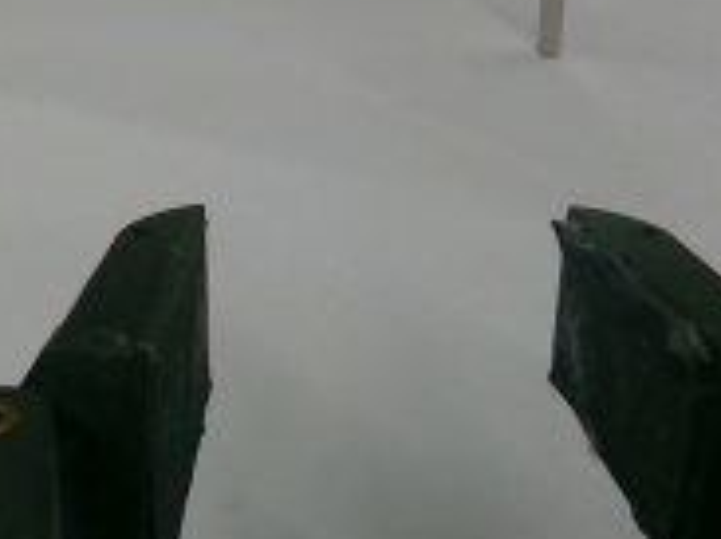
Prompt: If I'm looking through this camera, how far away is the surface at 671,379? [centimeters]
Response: I'd estimate 7.6 cm.

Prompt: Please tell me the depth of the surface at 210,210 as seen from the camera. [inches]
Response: I'd estimate 7.2 in.

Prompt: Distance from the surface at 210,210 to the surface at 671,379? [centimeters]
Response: My estimate is 12.5 cm.

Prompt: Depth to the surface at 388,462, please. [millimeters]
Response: Depth: 152 mm.

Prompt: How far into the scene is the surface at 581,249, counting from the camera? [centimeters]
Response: The depth is 9.5 cm.

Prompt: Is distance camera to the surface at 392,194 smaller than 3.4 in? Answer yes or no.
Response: no

